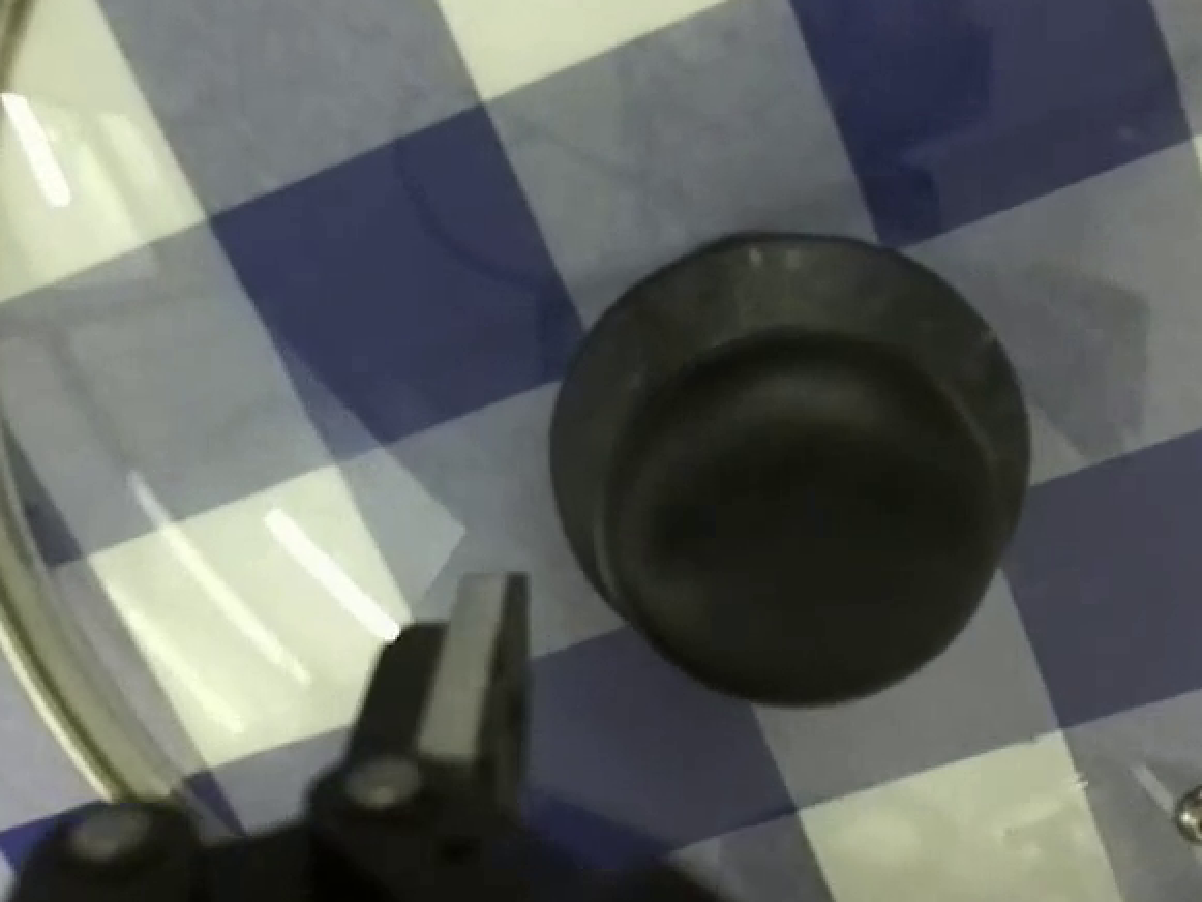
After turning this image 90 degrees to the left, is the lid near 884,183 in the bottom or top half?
Top
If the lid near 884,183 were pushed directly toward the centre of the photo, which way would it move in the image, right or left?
Left
